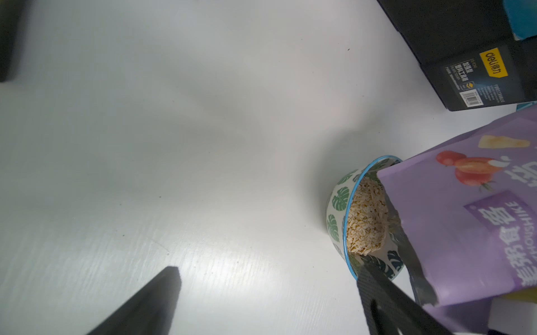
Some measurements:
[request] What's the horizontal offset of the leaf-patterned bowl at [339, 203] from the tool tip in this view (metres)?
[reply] 0.065 metres right
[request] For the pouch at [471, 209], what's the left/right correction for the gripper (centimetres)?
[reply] 13.5 centimetres right
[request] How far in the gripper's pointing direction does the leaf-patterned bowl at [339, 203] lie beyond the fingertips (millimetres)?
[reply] Approx. 74 millimetres
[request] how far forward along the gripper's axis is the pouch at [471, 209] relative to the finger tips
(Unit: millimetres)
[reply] Approx. 36 millimetres
